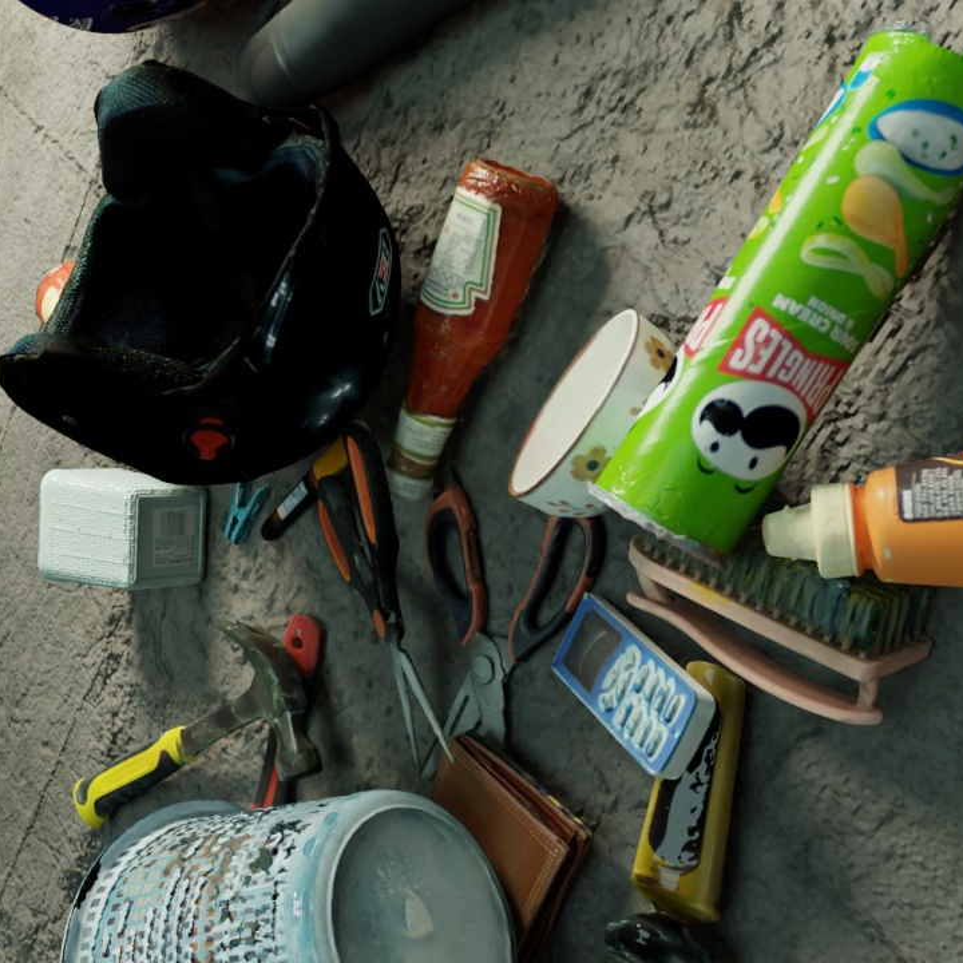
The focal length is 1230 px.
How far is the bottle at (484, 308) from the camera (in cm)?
73.3
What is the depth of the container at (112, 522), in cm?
96.8
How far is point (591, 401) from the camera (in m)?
0.608
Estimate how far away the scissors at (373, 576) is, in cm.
76.4
